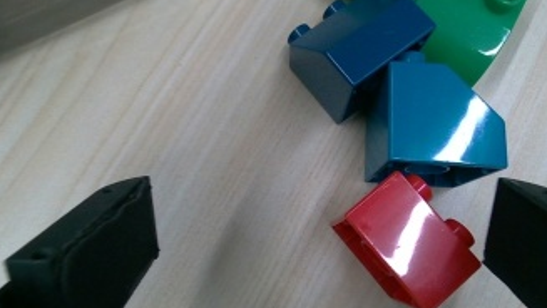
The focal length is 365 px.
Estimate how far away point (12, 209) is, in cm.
12.6
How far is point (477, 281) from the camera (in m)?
0.120
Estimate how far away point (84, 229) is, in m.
0.066
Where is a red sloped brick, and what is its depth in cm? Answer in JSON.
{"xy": [407, 243], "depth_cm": 9.2}
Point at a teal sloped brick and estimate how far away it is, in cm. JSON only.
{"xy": [433, 125], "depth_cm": 9.8}
